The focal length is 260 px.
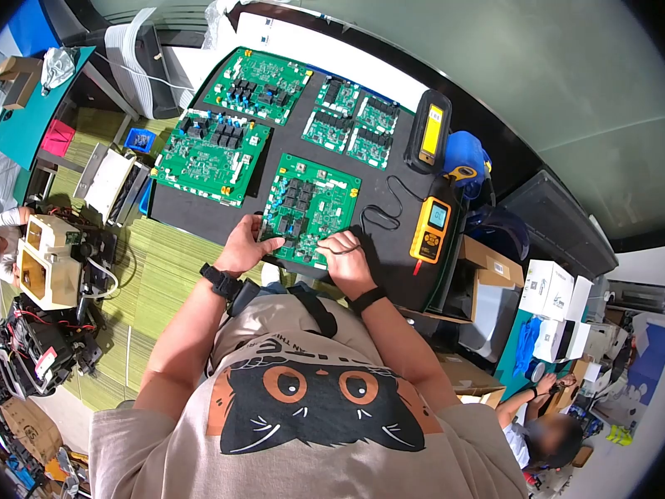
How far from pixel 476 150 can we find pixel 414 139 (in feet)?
0.49

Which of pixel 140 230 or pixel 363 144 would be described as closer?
pixel 363 144

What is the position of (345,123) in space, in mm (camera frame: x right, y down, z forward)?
(30, -275, 510)

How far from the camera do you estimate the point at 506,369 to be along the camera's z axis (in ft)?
2.56

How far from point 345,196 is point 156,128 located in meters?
1.35

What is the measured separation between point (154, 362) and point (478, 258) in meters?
0.81

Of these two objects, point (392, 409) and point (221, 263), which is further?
point (221, 263)

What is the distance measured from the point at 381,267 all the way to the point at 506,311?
782 mm

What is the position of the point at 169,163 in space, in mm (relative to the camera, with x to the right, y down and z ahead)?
(-313, -169, 401)

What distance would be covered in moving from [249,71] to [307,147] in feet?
0.80

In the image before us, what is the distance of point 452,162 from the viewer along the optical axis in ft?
1.70

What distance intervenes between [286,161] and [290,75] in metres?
0.23

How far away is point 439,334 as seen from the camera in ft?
4.25

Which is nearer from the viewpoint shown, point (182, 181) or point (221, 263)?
point (221, 263)

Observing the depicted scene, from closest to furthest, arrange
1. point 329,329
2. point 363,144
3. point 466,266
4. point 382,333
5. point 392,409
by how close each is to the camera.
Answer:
point 392,409, point 329,329, point 382,333, point 363,144, point 466,266

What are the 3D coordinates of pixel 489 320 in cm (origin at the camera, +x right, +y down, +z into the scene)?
(75.6, 33.6, 101.9)

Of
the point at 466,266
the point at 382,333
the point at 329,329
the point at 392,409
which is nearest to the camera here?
the point at 392,409

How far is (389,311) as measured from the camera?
0.42 meters

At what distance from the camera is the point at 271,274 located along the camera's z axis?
1.29m

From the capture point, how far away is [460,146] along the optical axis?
50.0 cm

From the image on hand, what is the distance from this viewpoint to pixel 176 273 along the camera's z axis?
1.21m

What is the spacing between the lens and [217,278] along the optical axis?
352mm

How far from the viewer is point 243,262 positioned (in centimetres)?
38.1
